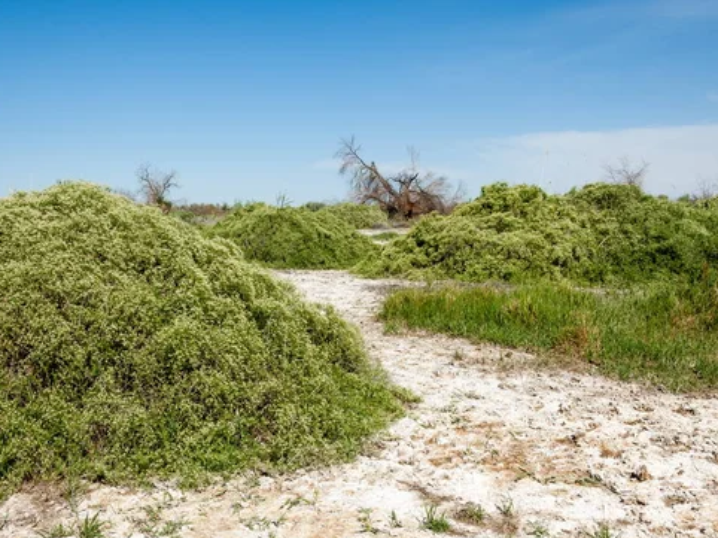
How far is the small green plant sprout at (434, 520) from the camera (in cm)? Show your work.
Opposite edges: (422, 523), (450, 523)
Real size ≈ 12.4 cm
Size in the image = 450 − 422 = 28 px
Focal length ≈ 720 px
Depth = focal length × real size / size in the image = 720 × 12.4 / 28 = 318.9 cm
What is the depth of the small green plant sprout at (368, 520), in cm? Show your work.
Opposite edges: (361, 508), (371, 533)
Real size ≈ 12.0 cm
Size in the image = √((371 − 361)² + (533 − 508)²) = 27 px
Depth = focal length × real size / size in the image = 720 × 12.0 / 27 = 320.0 cm
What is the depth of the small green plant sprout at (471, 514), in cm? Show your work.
Opposite edges: (454, 514), (485, 514)
Real size ≈ 14.7 cm
Size in the image = 485 − 454 = 31 px
Depth = focal length × real size / size in the image = 720 × 14.7 / 31 = 341.4 cm
